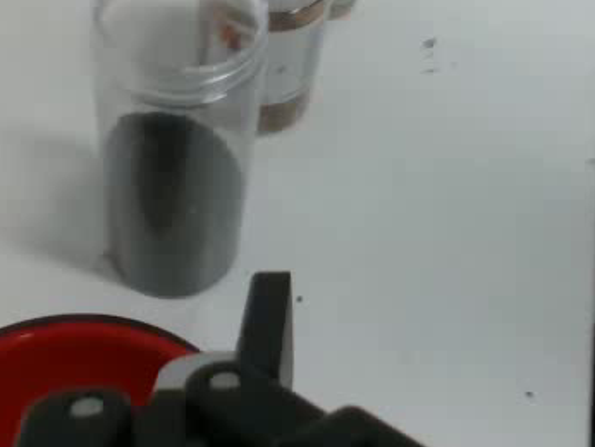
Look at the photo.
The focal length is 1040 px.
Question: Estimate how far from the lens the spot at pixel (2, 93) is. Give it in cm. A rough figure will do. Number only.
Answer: 54

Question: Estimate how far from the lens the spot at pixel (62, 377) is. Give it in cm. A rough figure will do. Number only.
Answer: 43

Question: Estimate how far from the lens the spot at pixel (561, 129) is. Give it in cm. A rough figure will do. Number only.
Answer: 57

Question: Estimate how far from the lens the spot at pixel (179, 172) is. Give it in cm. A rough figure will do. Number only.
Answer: 41

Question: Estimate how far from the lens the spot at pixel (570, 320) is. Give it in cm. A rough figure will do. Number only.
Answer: 52

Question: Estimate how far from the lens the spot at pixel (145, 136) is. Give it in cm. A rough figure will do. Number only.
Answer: 39

